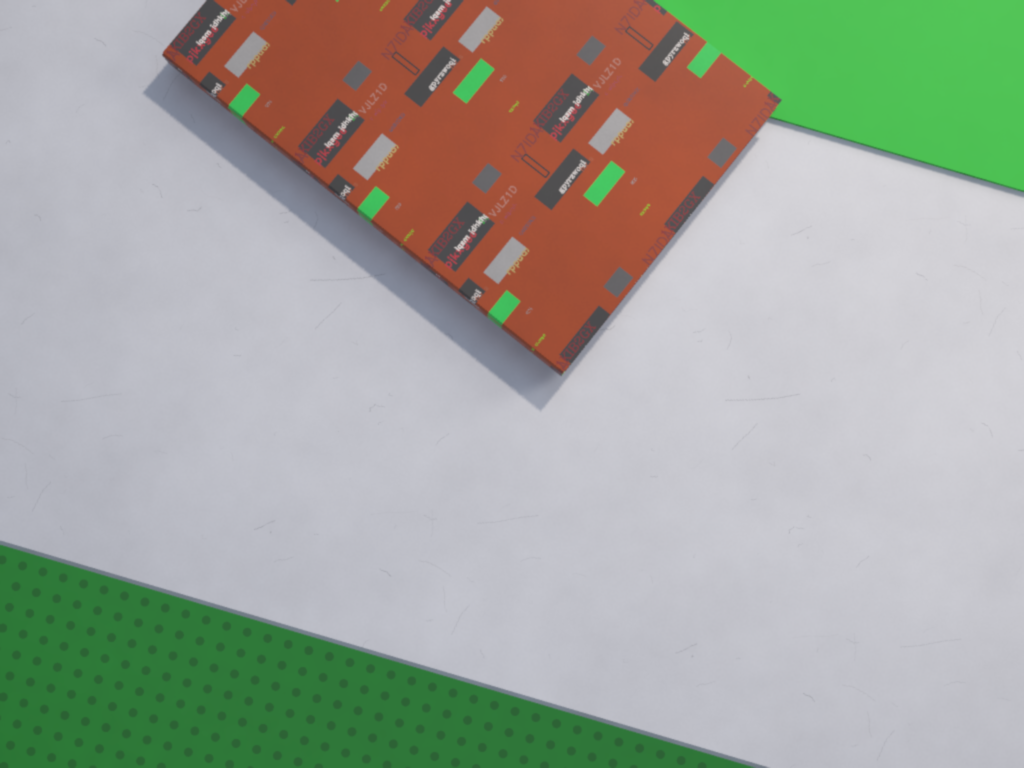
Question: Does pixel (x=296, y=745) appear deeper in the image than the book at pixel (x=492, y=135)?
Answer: Yes.

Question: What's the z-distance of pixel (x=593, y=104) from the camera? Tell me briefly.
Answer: The camera is 53.3 centimeters from pixel (x=593, y=104).

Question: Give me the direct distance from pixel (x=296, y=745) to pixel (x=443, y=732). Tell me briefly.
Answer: 13.2 centimeters or so.

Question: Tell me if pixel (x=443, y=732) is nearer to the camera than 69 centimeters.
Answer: No.

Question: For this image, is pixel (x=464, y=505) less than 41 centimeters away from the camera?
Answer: No.

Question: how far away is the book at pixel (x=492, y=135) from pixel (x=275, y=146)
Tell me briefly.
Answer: 9.2 centimeters

